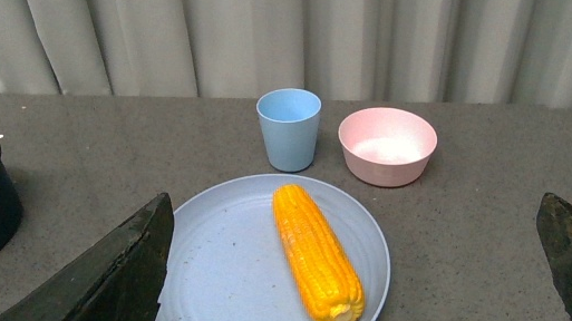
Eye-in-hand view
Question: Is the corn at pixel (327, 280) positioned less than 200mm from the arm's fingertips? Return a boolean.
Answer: false

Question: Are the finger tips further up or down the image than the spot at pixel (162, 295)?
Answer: up

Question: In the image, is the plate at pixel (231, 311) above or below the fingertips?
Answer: below

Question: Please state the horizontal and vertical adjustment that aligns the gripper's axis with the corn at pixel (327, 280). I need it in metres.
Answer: right by 0.01m, down by 0.23m

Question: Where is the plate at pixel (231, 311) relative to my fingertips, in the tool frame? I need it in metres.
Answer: left by 0.08m, down by 0.28m, forward by 0.17m

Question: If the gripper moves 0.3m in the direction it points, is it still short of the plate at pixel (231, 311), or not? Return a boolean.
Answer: false

